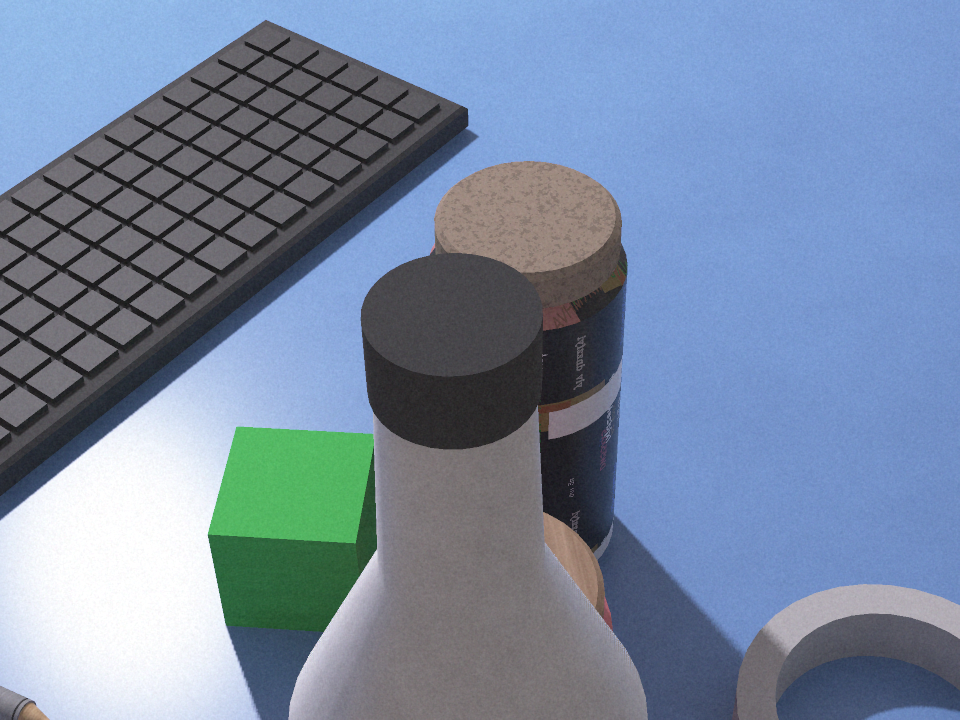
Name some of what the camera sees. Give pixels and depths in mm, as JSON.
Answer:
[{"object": "keyboard", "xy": [187, 220], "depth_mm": 747}]

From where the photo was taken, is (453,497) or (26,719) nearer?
(453,497)

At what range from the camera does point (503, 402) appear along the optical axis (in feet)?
0.911

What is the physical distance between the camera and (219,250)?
732 mm

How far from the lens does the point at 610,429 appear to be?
57.8 cm

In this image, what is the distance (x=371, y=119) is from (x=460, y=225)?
0.930 feet

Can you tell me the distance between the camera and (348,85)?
0.818 m

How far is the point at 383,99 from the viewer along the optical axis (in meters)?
0.809

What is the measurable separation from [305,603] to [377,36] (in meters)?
0.378

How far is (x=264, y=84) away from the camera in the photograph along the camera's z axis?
2.704 feet

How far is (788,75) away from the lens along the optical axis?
0.846 metres

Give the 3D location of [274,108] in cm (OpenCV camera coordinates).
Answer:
(-9.7, -11.9, 80.5)

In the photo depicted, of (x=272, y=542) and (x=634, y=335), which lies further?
(x=634, y=335)

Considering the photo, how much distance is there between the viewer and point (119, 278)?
28.34 inches

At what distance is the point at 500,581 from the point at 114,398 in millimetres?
406

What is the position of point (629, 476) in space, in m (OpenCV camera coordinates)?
(0.058, 0.045, 0.657)

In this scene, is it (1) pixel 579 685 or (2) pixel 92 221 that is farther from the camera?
(2) pixel 92 221

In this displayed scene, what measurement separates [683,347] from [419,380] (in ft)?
1.464
